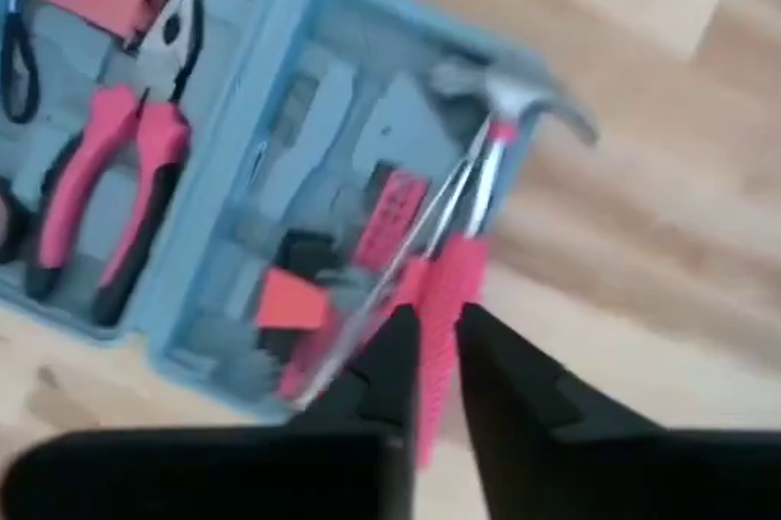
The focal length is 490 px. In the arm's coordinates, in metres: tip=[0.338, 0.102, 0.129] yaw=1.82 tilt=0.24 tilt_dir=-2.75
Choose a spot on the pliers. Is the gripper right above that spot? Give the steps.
Pliers: at (70, 190)
Spot straight below the gripper: (432, 266)
Gap right in the image ≈ -0.164 m
Gap up in the image ≈ 0.032 m
Image right, in the arm's axes = (cos(yaw), sin(yaw)) = (cos(1.82), sin(1.82)) = (-0.247, 0.969)
Image up, in the arm's axes = (-sin(yaw), cos(yaw)) = (-0.969, -0.247)
Move = gap right · image right + gap up · image up = -0.164 · (-0.247, 0.969) + 0.032 · (-0.969, -0.247) = (0.010, -0.167) m
Goal = tip + move = (0.338, 0.102) + (0.010, -0.167) = (0.348, -0.065) m
Distance to move = √(0.010² + (-0.167)²) = 0.167 m
Lined up (within 0.02 m)? 0.167 ≥ 0.02, so no
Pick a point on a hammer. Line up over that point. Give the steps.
Hammer: at (485, 193)
Spot straight below the gripper: (432, 266)
Gap right in the image ≈ 0.025 m
Gap up in the image ≈ 0.032 m
Image right, in the arm's axes = (cos(yaw), sin(yaw)) = (cos(1.82), sin(1.82)) = (-0.247, 0.969)
Image up, in the arm's axes = (-sin(yaw), cos(yaw)) = (-0.969, -0.247)
Move = gap right · image right + gap up · image up = 0.025 · (-0.247, 0.969) + 0.032 · (-0.969, -0.247) = (-0.037, 0.016) m
Goal = tip + move = (0.338, 0.102) + (-0.037, 0.016) = (0.301, 0.118) m
Distance to move = √((-0.037)² + 0.016²) = 0.040 m
Lined up already (within 0.02 m)? 0.040 ≥ 0.02, so no
